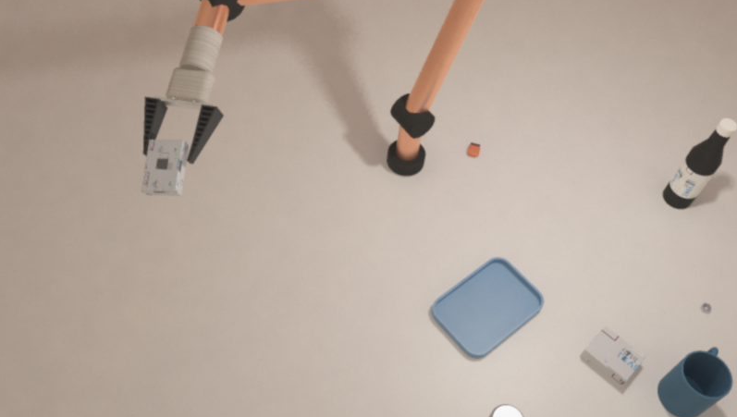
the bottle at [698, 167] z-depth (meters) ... 1.39
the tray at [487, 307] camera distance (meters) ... 1.34
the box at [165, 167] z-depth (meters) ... 1.06
